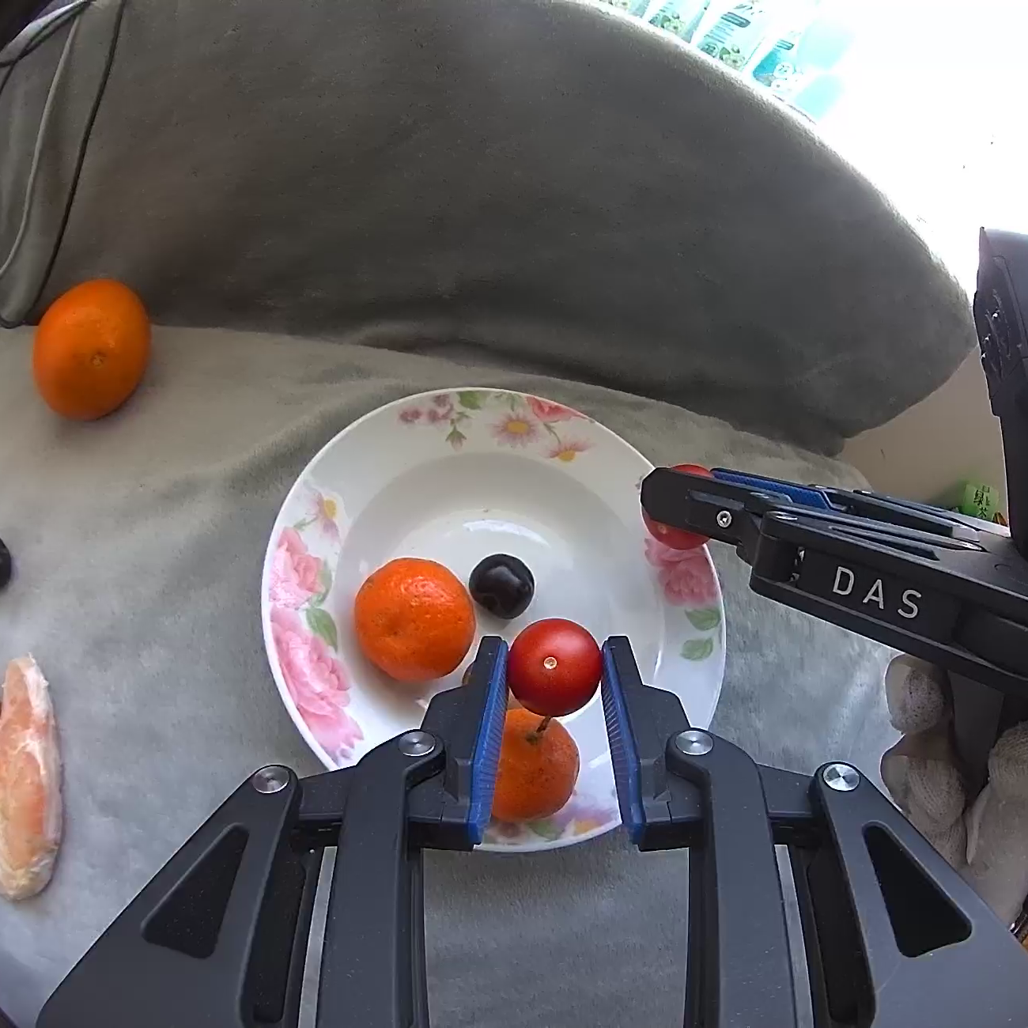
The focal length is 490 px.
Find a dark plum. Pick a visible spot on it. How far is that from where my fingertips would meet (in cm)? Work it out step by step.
Where the fingertips would meet: at (555, 648), depth ≈ 13.1 cm
Dark plum: at (502, 586), depth ≈ 17.6 cm
Ahead = object depth − fingertip depth = 17.6 − 13.1 = 4.5 cm
Right of the fingertips ≈ -1.9 cm
Down from the fingertips ≈ -1.1 cm
Distance = √(ahead² + right² + down²) = √(4.5² + (-1.9)² + (-1.1)²) = 5.0 cm
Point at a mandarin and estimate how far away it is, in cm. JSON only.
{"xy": [413, 619], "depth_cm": 14.2}
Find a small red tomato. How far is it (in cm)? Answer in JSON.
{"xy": [555, 667], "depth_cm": 10.7}
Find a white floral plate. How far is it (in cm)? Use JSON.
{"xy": [439, 444], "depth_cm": 19.4}
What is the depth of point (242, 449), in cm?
17.5
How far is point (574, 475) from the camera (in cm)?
21.7
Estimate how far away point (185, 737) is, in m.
0.121
